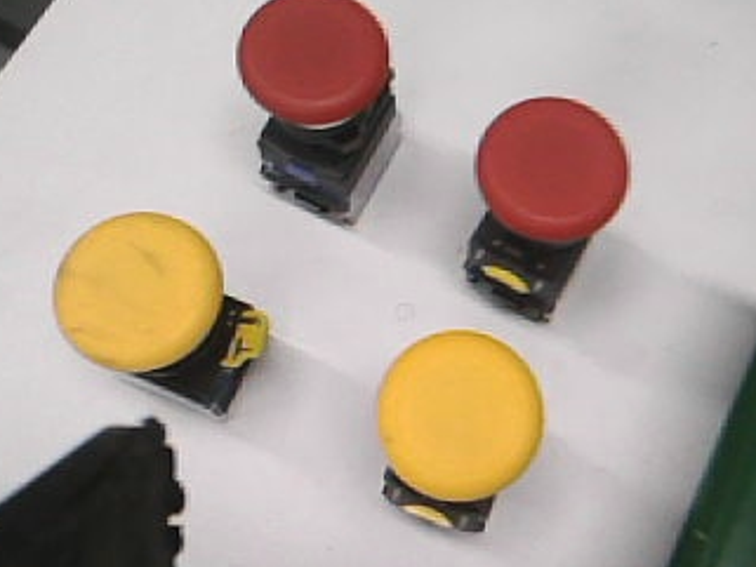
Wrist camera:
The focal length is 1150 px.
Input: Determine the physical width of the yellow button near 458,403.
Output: 0.036 m
